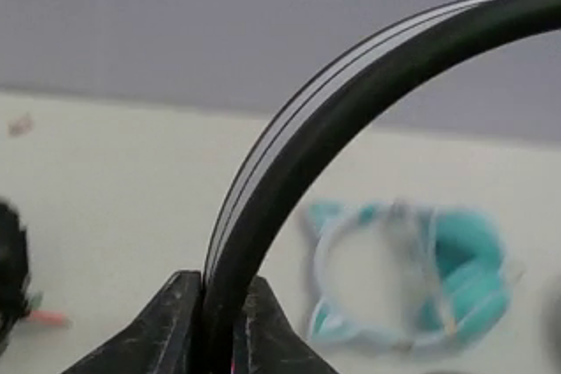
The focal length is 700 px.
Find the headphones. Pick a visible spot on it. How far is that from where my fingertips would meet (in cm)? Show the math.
Where the fingertips would meet: pixel (221, 289), depth ≈ 14.9 cm
Headphones: pixel (454, 247), depth ≈ 70.1 cm
Ahead = object depth - fingertip depth = 70.1 - 14.9 = 55.2 cm
Right of the fingertips ≈ 21.6 cm
Down from the fingertips ≈ 2.0 cm
Straight-line distance = sqrt(ahead^2 + right^2 + down^2) = sqrt(55.2^2 + 21.6^2 + 2.0^2) = 59.3 cm
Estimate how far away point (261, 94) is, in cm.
82.4
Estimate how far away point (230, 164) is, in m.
0.792
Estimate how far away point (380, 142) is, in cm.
86.6
